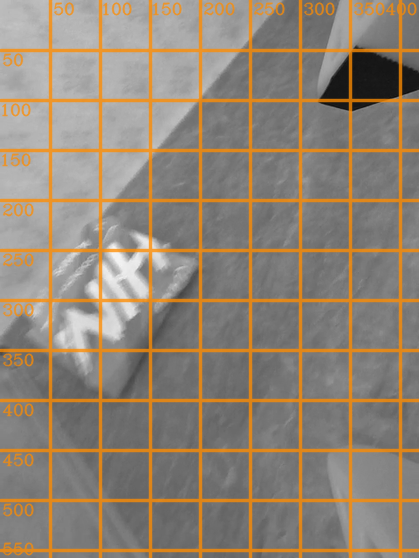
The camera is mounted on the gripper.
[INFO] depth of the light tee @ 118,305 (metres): 0.436
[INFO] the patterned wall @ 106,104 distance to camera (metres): 0.524
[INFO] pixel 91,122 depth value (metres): 0.521
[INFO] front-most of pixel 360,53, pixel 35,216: pixel 360,53
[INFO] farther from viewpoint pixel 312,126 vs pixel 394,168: pixel 312,126
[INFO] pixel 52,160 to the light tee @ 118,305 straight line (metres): 0.252
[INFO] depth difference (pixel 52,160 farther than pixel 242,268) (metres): 0.077
